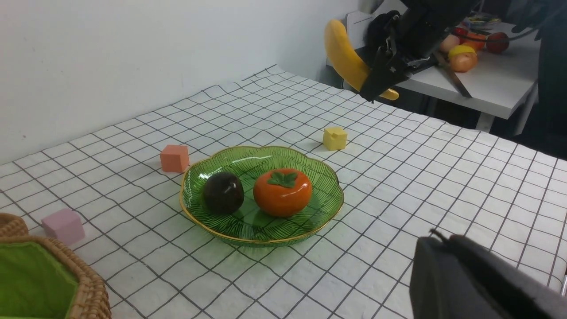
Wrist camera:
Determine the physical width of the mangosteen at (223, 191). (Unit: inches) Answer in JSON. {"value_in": 2.4}
